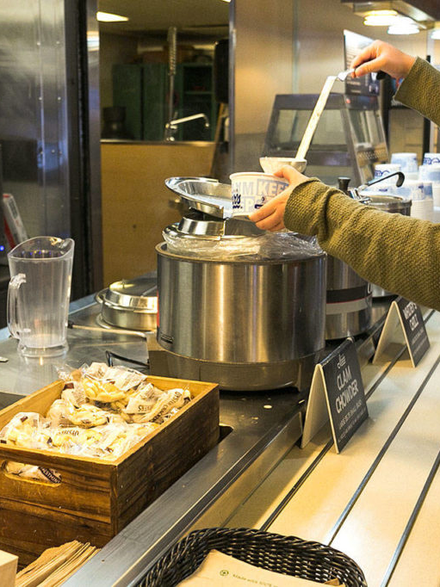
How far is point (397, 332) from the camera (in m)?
2.266
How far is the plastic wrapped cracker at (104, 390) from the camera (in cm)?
131.3
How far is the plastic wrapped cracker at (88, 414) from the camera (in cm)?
125.7
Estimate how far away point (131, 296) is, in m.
1.951
